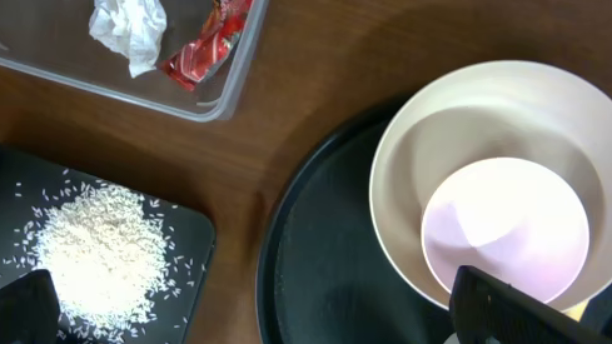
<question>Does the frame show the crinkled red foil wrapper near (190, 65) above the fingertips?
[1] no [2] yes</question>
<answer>2</answer>
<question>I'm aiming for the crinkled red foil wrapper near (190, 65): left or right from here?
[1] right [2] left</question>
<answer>2</answer>
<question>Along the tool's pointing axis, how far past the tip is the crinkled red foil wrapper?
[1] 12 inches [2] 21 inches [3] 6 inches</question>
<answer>1</answer>
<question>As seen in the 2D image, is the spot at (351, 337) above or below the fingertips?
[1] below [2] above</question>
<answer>1</answer>
